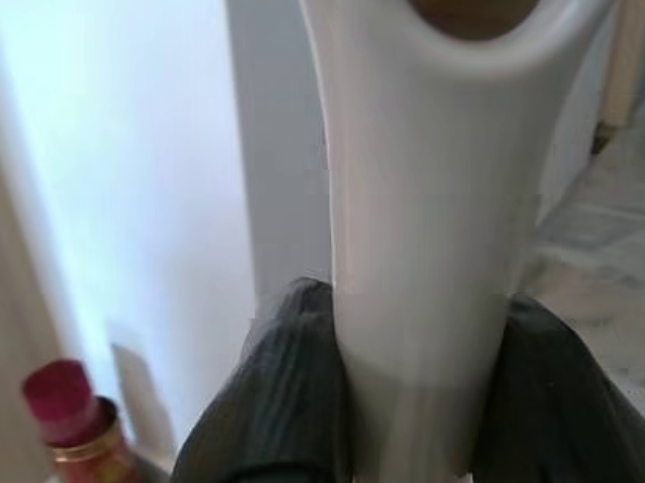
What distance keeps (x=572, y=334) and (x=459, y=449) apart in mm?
21

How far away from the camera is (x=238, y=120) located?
61.6cm

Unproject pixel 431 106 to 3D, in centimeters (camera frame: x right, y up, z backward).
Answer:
(1.0, 1.2, -5.8)

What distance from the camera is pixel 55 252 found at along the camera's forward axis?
0.933 m

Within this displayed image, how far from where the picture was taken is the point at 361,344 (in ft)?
0.240

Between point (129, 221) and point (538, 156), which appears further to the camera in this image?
point (129, 221)

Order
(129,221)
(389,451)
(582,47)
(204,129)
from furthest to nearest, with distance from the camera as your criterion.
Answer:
(129,221) → (204,129) → (389,451) → (582,47)

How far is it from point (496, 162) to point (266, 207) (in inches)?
24.81

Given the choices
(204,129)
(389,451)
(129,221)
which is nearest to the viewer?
(389,451)

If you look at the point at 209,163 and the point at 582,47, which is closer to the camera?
the point at 582,47

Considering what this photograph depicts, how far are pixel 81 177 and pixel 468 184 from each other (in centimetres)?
81.6

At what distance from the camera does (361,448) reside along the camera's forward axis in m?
0.082

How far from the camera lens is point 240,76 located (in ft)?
1.977

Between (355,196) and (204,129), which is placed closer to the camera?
(355,196)

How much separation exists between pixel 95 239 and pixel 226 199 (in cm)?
27.0

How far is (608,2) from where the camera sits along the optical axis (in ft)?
0.196

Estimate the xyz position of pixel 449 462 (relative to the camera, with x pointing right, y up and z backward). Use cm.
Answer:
(1.7, -2.9, -8.3)

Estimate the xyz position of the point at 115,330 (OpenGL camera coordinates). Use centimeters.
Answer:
(-29.7, -12.7, -92.6)

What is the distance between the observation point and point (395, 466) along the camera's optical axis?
82 mm

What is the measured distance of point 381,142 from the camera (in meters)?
0.060

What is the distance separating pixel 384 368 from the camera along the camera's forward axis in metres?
0.073

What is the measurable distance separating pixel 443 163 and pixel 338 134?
0.43 inches
